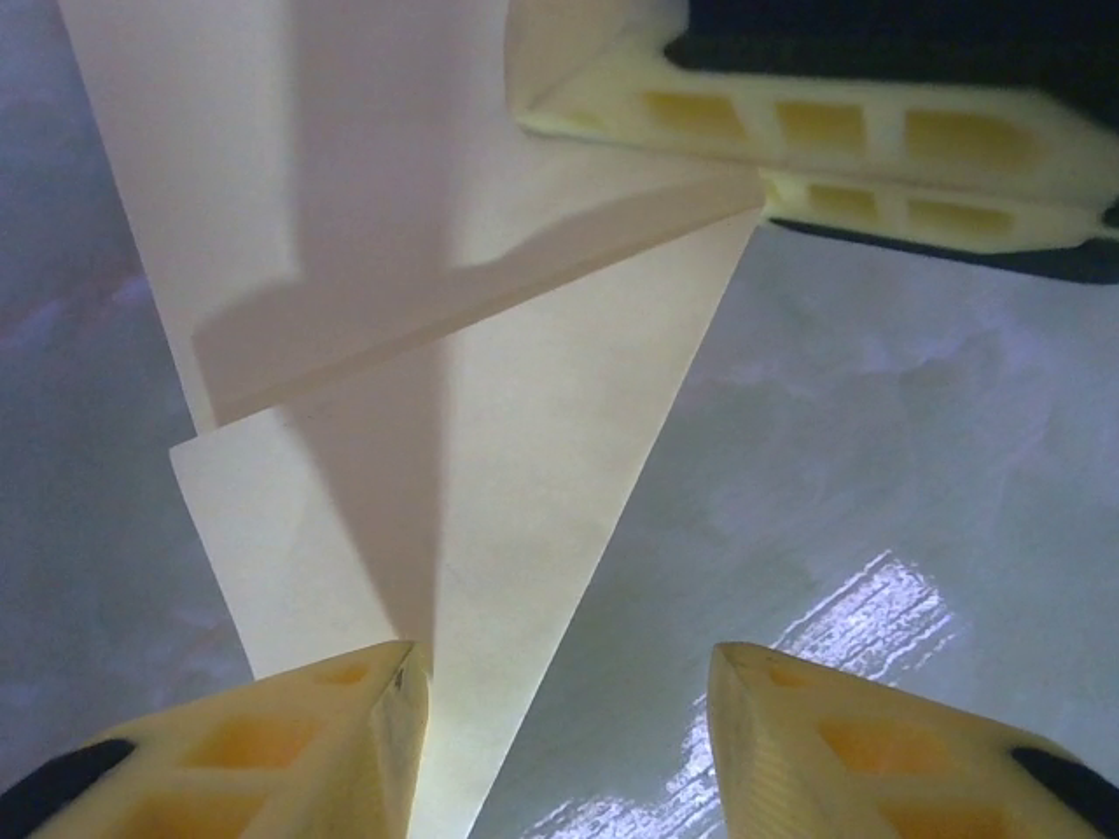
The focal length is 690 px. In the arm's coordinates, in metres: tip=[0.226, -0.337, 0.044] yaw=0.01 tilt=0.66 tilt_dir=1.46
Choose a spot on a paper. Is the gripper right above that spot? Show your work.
Paper: at (340, 200)
Where the gripper would land: (553, 607)
Error right in the picture: about -0.041 m
Error up in the picture: about 0.073 m
Picture right, in the arm's axes = (cos(yaw), sin(yaw)) = (cos(0.01), sin(0.01)) = (1.000, 0.010)
Picture up, in the arm's axes = (-sin(yaw), cos(yaw)) = (-0.010, 1.000)
Move = error right * picture right + error up * picture up = -0.041 * (1.000, 0.010) + 0.073 * (-0.010, 1.000) = (-0.042, 0.073) m
Target = tip + move = (0.226, -0.337) + (-0.042, 0.073) = (0.184, -0.264) m
Distance to move = sqrt((-0.042)^2 + 0.073^2) = 0.084 m
Lined up (within 0.02 m)? 0.084 >= 0.02, so no
